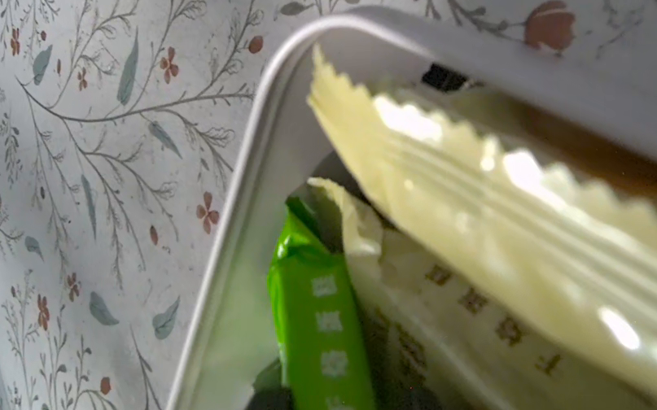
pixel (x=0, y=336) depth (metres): 0.40
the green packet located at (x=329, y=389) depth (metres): 0.09
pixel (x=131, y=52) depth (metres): 0.26
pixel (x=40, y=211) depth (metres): 0.34
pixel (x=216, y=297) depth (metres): 0.12
